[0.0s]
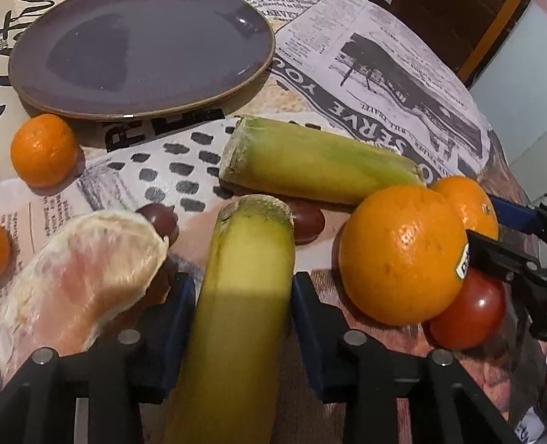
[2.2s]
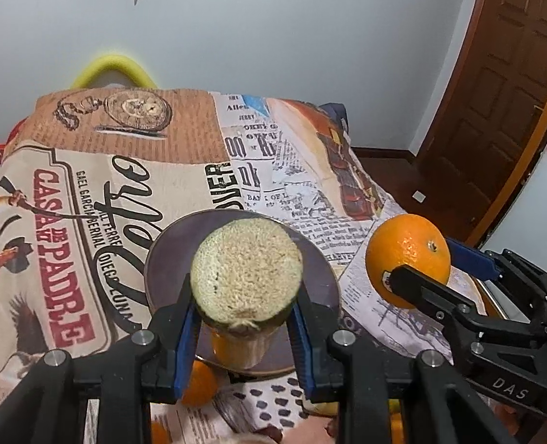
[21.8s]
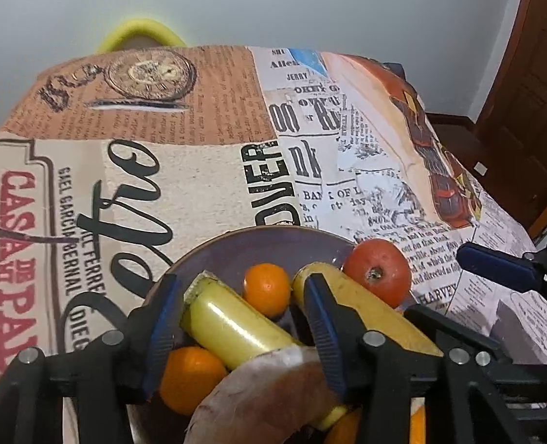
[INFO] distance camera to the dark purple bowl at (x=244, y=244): 200 mm
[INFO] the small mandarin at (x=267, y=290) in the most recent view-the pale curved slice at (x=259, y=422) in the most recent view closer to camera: The pale curved slice
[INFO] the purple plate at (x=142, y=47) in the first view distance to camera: 168 mm
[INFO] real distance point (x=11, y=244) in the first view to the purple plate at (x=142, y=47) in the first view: 154 mm
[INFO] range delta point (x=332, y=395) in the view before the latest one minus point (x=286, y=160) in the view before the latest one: -426 mm
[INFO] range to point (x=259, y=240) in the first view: 105 mm
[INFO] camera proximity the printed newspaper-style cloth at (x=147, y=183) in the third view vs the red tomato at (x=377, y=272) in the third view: The red tomato
